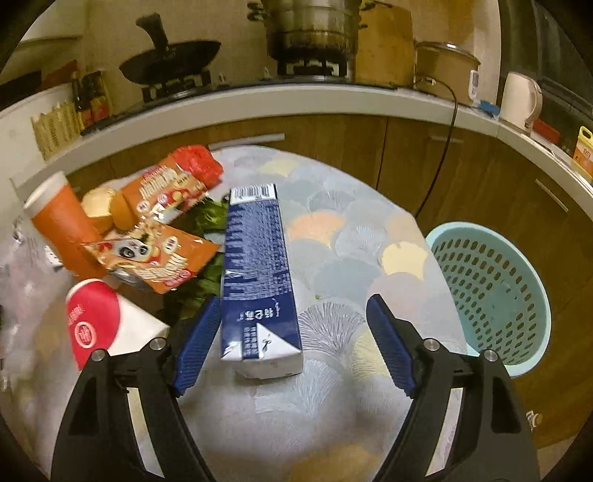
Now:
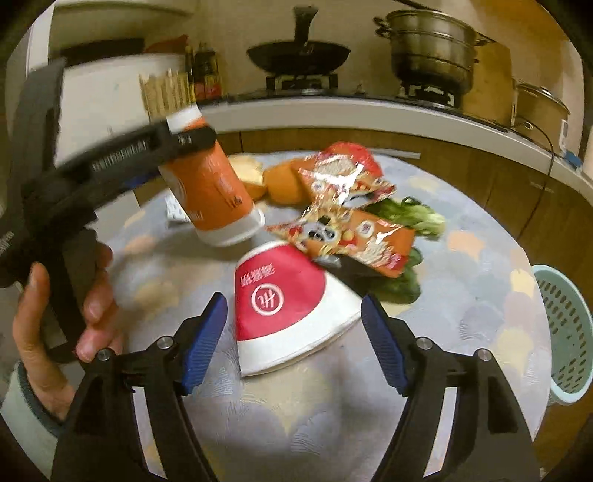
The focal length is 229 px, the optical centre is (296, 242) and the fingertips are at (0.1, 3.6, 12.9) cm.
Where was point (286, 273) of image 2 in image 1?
[93, 309]
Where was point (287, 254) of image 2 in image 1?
[92, 291]
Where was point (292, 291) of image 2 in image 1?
[99, 325]
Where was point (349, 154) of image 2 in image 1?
[176, 162]
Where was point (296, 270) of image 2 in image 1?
[99, 305]
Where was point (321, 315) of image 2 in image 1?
[122, 343]
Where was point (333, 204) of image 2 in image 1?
[153, 221]
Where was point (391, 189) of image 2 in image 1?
[200, 193]
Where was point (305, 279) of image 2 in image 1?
[107, 312]
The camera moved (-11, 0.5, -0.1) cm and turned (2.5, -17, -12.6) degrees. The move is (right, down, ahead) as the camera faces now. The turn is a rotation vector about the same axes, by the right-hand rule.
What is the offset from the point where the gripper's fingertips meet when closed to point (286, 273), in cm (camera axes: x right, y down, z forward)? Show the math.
Same point in image 1: (93, 309)
Lens distortion: too large to triangulate
Depth ≈ 14.7 cm
Right of the camera = (x - centre x) * depth / focal length = (286 - 296) * 14.7 / 229 = -0.6 cm
Down from the camera = (y - centre y) * depth / focal length = (273 - 242) * 14.7 / 229 = 2.0 cm
Offset = (right, down, depth) - fingertips = (-0.6, 2.0, 14.7) - (0.1, 3.6, 12.9) = (-0.7, -1.6, 1.8) cm
Between the fingers? no
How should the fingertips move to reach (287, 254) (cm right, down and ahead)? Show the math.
Same point in image 1: (92, 291)
Lens distortion: too large to triangulate
Depth ≈ 15.5 cm
Right of the camera = (x - centre x) * depth / focal length = (287 - 296) * 15.5 / 229 = -0.6 cm
Down from the camera = (y - centre y) * depth / focal length = (254 - 242) * 15.5 / 229 = 0.8 cm
Offset = (right, down, depth) - fingertips = (-0.6, 0.8, 15.5) - (0.1, 3.6, 12.9) = (-0.7, -2.8, 2.6) cm
Between the fingers? no
